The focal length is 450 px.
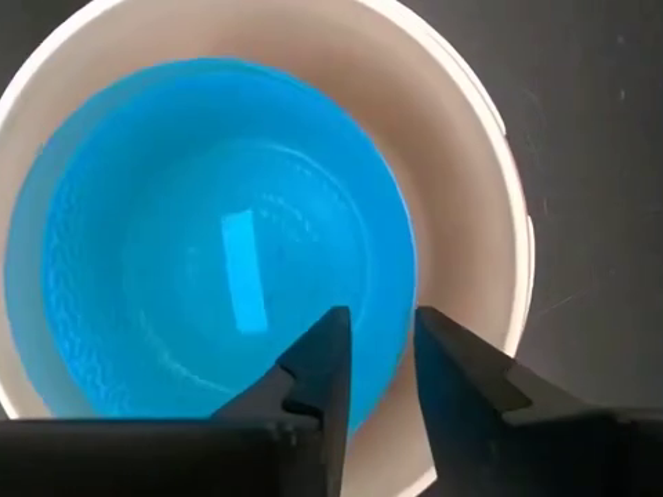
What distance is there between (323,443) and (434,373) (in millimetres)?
30

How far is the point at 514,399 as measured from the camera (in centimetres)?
6.1

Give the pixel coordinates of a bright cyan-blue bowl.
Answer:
(220, 276)

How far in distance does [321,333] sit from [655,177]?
0.522ft

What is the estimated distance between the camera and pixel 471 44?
183 mm

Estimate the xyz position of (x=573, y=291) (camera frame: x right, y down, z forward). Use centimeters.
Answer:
(9.6, 1.7, 17.7)

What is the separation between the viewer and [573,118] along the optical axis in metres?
0.17

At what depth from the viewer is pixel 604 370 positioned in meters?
0.18

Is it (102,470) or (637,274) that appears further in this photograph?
(637,274)

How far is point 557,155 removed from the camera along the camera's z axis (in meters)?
0.17

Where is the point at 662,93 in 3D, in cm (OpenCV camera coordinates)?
(12.8, -6.0, 17.2)

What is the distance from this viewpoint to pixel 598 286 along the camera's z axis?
17.6cm

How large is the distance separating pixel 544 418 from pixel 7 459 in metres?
0.06

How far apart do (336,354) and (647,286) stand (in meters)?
0.16

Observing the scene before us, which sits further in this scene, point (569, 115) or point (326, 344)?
point (569, 115)

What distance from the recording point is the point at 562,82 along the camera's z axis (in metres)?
0.18

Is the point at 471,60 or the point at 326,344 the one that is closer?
the point at 326,344

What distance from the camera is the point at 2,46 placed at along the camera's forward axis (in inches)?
8.66
